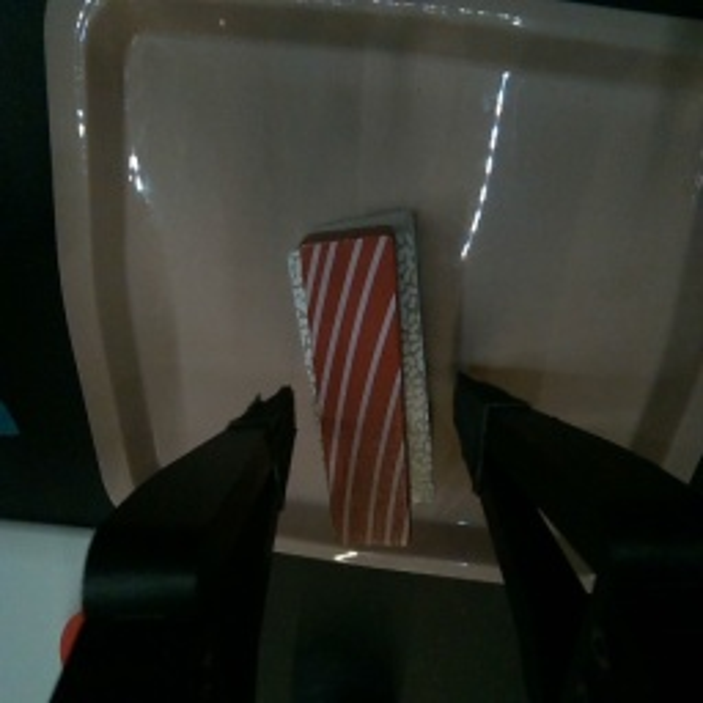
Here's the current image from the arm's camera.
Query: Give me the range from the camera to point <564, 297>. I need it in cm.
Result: 13 centimeters
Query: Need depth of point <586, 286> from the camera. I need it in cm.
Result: 13 centimeters
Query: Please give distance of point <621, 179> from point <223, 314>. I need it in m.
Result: 0.13 meters
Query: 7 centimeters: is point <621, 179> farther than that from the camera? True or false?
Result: true
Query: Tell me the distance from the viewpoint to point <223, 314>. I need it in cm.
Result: 14 centimeters
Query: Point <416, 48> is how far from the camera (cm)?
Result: 12 centimeters
